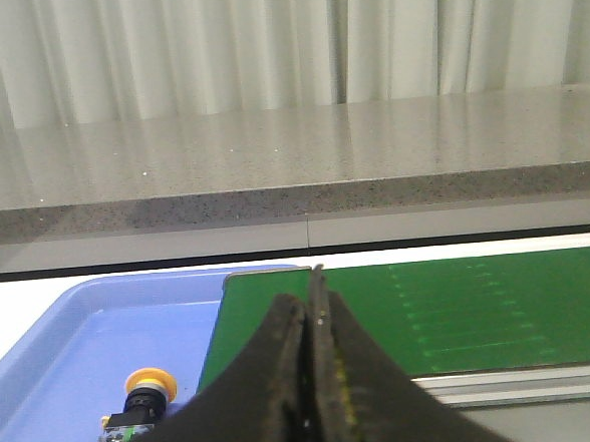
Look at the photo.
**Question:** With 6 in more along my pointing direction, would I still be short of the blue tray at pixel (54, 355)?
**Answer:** Yes

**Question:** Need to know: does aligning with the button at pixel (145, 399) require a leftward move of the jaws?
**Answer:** Yes

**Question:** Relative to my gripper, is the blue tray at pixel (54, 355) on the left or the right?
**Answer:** left

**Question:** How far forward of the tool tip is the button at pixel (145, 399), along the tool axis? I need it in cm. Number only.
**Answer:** 17.6

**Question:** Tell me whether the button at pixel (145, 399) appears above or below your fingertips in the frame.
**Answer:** Below

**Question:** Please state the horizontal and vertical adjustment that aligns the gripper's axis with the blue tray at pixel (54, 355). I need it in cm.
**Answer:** 21.3 left and 19.4 down

